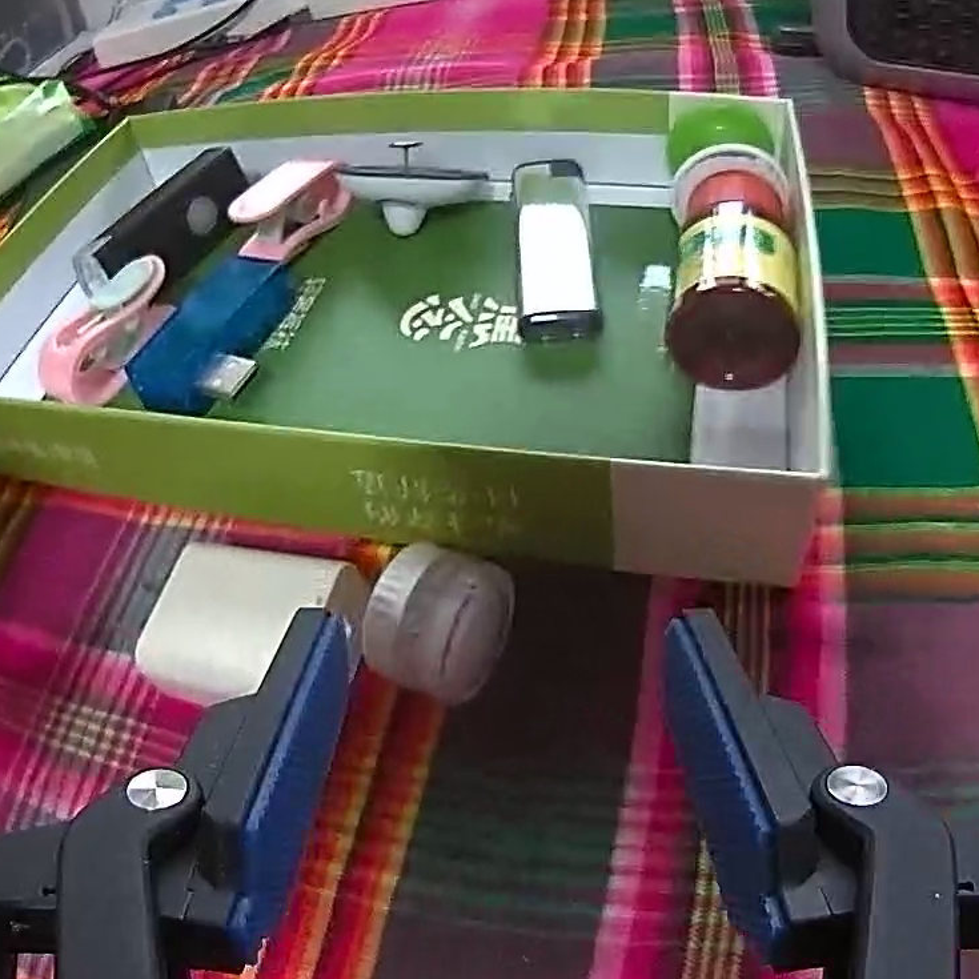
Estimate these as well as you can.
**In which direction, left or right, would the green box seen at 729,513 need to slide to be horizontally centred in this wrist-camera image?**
left

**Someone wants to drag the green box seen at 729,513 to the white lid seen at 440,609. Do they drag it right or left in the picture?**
left

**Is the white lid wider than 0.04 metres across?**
No

